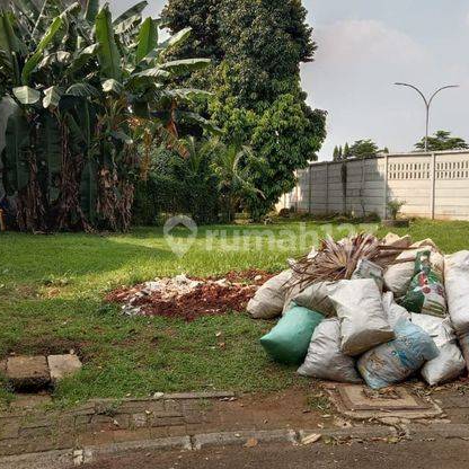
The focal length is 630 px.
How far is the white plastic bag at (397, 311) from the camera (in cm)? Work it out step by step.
Opposite edges: (387, 291), (402, 324)
Physical size ≈ 29.0 cm
Size in the image = √((402 - 387)² + (324 - 291)²) = 36 px
Depth = focal length · physical size / size in the image = 630 · 29.0 / 36 = 507.5 cm
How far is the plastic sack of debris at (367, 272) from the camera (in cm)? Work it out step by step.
Opposite edges: (351, 275), (383, 287)
Physical size ≈ 30.0 cm
Size in the image = √((383 - 351)² + (287 - 275)²) = 34 px
Depth = focal length · physical size / size in the image = 630 · 30.0 / 34 = 555.9 cm
